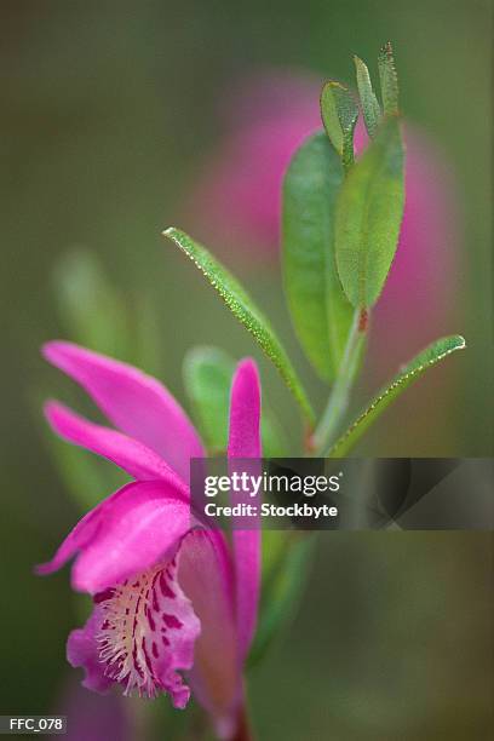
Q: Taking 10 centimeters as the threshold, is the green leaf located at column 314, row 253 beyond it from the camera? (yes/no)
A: Yes.
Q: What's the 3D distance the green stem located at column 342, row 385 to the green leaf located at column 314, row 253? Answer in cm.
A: 1.6 centimeters.
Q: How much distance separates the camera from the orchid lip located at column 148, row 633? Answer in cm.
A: 15.7 centimeters.
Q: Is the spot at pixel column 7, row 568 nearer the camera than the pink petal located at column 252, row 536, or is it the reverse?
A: The pink petal located at column 252, row 536.
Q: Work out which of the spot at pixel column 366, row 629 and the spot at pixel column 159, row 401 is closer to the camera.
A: The spot at pixel column 159, row 401.
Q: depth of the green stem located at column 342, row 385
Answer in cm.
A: 16.5 centimeters.
